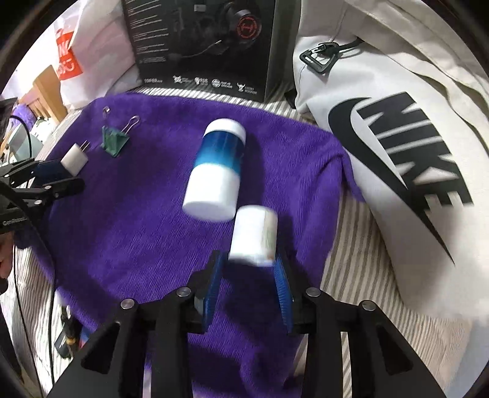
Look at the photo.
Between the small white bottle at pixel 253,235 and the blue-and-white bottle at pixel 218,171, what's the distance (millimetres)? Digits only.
46

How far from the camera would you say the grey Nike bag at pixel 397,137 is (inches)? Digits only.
3.4

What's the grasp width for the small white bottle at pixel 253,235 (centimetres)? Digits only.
2.7

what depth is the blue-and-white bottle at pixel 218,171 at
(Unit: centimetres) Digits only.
11.8

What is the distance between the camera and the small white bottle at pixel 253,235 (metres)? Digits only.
0.108

